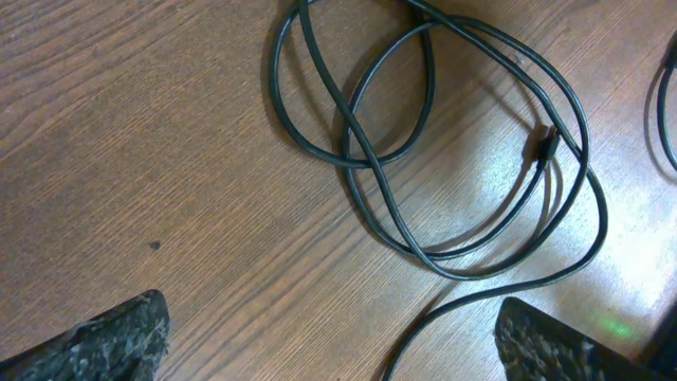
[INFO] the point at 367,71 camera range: 219 millimeters.
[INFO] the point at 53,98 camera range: 173 millimeters.
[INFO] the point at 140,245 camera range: 189 millimeters.
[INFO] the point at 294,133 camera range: 205 millimeters.
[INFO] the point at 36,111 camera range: 171 millimeters.
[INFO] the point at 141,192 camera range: 188 millimeters.
